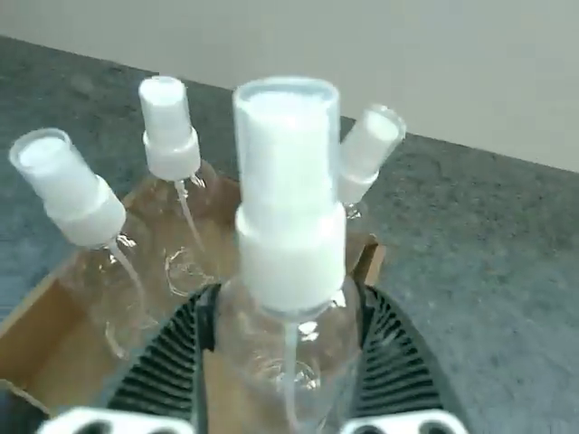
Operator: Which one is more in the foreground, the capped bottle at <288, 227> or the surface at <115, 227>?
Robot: the capped bottle at <288, 227>
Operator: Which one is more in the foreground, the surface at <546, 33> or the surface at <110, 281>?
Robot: the surface at <110, 281>
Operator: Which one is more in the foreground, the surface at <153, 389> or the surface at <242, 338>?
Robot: the surface at <153, 389>
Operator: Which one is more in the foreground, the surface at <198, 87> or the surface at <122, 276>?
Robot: the surface at <122, 276>
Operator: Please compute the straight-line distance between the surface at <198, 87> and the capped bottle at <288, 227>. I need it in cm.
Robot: 34.4cm
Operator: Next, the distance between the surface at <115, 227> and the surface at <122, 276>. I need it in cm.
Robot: 2.5cm
